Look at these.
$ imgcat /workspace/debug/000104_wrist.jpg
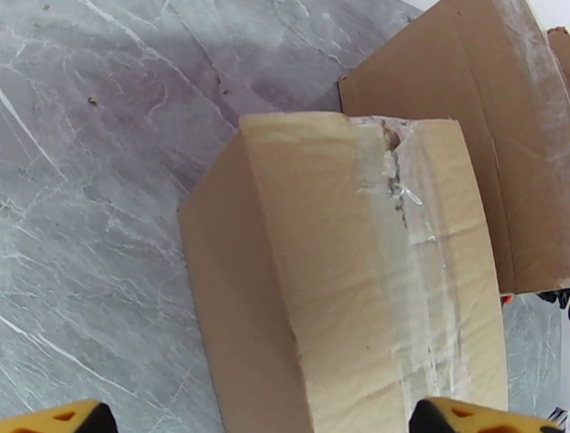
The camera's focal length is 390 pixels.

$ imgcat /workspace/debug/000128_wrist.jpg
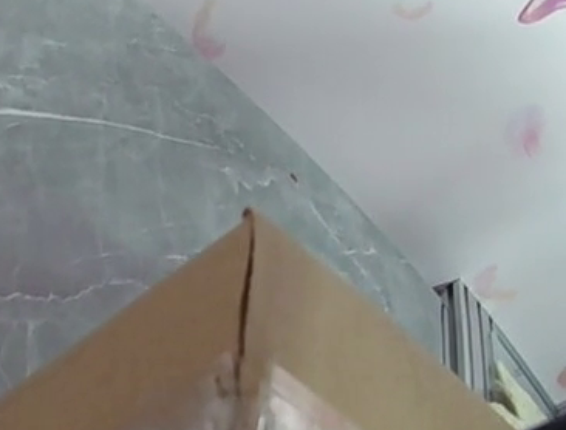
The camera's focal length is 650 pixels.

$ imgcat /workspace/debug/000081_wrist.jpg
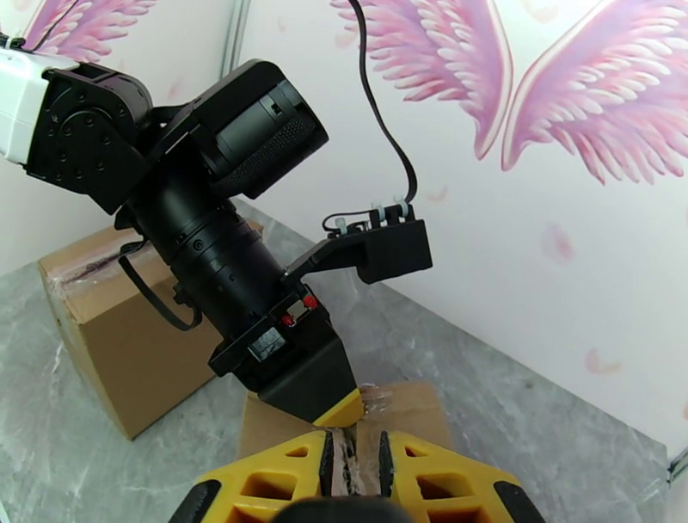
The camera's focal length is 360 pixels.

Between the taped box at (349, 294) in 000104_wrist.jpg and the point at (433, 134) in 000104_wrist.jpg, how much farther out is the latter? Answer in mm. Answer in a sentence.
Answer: The depth of the point at (433, 134) in 000104_wrist.jpg exceeds that of the taped box at (349, 294) in 000104_wrist.jpg by 40 millimetres.
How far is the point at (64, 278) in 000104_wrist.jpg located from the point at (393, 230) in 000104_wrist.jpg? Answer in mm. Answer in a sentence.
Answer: The direct distance between the point at (64, 278) in 000104_wrist.jpg and the point at (393, 230) in 000104_wrist.jpg works out to 219 millimetres.
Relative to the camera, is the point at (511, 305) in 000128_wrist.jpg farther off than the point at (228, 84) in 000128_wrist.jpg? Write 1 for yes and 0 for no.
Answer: 1
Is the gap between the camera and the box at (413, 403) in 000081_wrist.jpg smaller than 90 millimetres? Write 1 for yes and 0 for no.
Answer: 0
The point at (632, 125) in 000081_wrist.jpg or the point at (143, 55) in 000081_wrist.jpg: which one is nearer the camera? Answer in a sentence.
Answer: Between the point at (632, 125) in 000081_wrist.jpg and the point at (143, 55) in 000081_wrist.jpg, the one that comes first in depth is the point at (632, 125) in 000081_wrist.jpg.
